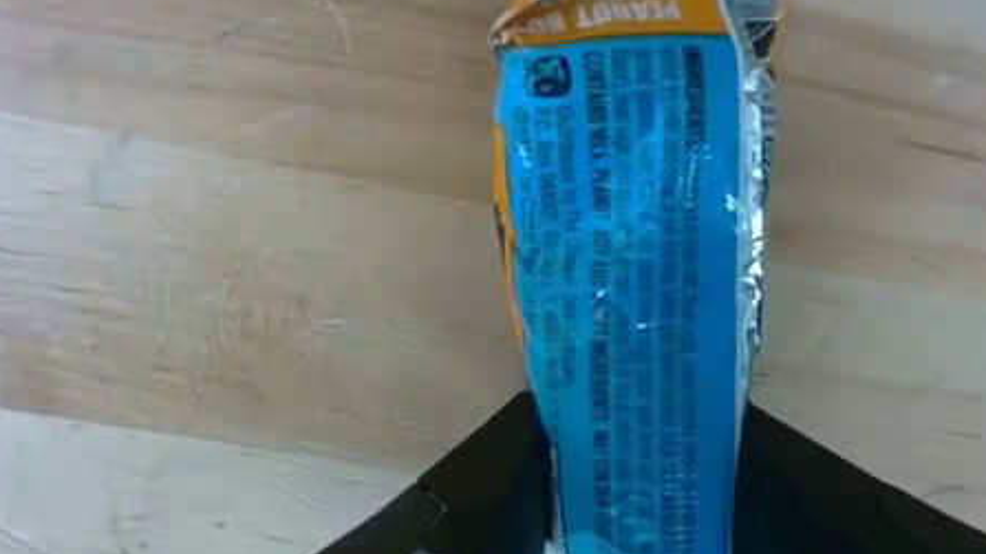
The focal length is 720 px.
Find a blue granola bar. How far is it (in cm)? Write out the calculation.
Location: (638, 226)
Opposite edges: (517, 300), (759, 314)
Span in pixels = √((759 - 517)² + (314 - 300)²) = 242 px
True span ≈ 2.8 cm
Distance = focal length · true span / span in pixels = 720 · 2.8 / 242 = 8.3 cm
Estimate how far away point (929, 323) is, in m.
0.11
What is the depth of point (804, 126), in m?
0.10
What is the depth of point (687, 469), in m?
0.09
